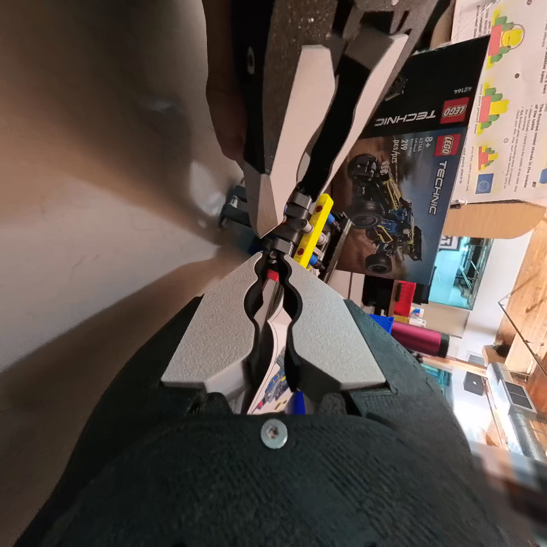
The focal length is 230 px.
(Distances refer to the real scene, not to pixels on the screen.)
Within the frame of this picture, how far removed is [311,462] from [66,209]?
4.70 inches

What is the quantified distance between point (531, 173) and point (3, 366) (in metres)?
0.629

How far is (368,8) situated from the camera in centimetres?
6.6

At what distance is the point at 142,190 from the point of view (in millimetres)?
115

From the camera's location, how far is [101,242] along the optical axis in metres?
0.104

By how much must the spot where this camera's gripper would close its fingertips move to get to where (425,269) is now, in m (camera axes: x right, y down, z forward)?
(0.208, 0.010, 0.162)

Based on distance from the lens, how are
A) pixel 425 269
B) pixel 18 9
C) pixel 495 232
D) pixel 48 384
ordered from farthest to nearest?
pixel 495 232
pixel 425 269
pixel 48 384
pixel 18 9

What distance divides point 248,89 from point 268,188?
3.9cm

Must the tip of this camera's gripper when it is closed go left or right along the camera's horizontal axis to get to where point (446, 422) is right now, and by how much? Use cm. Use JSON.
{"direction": "right", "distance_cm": 4.2}

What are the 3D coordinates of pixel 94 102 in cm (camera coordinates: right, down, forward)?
(-7.3, -6.9, 9.3)

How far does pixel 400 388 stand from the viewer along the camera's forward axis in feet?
0.204

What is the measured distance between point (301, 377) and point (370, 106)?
0.133m

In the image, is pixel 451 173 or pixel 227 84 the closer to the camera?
pixel 227 84

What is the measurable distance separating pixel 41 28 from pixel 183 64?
0.060 meters

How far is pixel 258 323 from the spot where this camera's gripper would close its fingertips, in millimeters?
100

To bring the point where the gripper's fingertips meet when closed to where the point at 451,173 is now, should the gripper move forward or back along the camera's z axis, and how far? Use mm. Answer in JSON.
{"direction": "forward", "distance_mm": 100}

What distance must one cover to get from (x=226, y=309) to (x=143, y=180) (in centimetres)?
8.1

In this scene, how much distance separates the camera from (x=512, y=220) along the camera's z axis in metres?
0.399

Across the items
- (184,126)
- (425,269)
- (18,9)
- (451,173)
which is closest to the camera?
(18,9)

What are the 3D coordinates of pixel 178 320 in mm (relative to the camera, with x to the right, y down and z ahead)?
(-34, 17, 83)

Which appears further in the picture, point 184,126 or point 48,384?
point 184,126

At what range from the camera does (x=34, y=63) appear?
0.078 meters

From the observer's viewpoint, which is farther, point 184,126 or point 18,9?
point 184,126

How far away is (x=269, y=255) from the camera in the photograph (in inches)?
5.80

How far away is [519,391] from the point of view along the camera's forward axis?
4082 mm

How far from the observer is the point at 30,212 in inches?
3.29

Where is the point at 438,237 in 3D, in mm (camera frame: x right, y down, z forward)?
(206, -45, 287)
